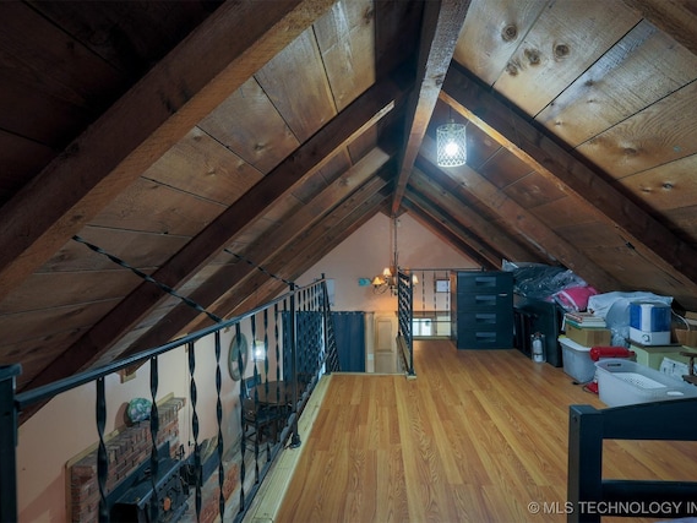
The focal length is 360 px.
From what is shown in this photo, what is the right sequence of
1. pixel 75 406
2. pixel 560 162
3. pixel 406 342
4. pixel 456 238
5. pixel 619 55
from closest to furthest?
pixel 619 55
pixel 560 162
pixel 75 406
pixel 406 342
pixel 456 238

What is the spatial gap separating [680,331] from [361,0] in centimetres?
299

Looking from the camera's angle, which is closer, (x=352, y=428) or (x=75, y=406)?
(x=352, y=428)

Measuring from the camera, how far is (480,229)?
386 centimetres

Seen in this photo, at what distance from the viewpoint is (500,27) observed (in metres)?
1.43

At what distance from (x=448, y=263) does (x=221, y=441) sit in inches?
224

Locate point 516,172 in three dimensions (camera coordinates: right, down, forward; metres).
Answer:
(1.19, -0.63, 2.50)

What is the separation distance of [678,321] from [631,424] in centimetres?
255

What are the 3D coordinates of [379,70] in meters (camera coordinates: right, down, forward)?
(0.16, -0.96, 1.81)

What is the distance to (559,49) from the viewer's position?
1.37 meters

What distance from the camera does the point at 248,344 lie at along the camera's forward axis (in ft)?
19.9

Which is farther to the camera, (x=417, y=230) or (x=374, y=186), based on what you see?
(x=417, y=230)

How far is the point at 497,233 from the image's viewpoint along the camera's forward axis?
3.95 metres

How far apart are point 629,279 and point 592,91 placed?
200 centimetres

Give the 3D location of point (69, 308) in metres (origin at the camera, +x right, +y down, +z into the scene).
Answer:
(-1.28, 0.21, 1.69)

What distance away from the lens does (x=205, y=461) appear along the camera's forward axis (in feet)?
15.0

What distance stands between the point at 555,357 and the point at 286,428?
2667mm

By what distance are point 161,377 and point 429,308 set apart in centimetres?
444

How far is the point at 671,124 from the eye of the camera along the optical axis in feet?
4.30

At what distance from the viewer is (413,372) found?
3.16m

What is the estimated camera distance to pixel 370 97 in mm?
1911

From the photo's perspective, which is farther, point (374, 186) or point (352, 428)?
point (374, 186)

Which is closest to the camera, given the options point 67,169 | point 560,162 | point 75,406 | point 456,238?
point 67,169
